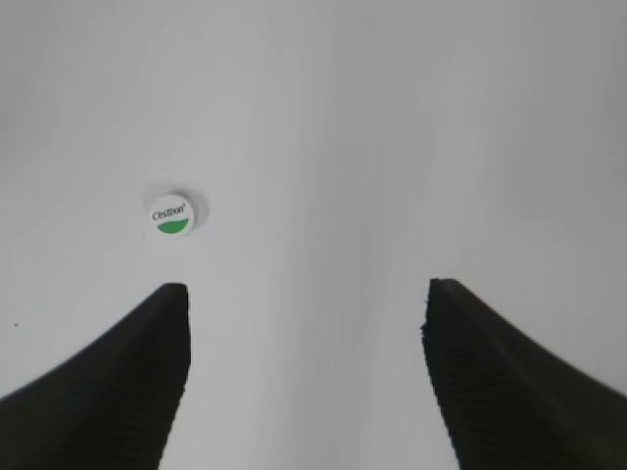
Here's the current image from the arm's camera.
you're the gripper. is the cap at x=172, y=212 less than 40 cm from your fingertips?
(A) No (B) Yes
-> (B)
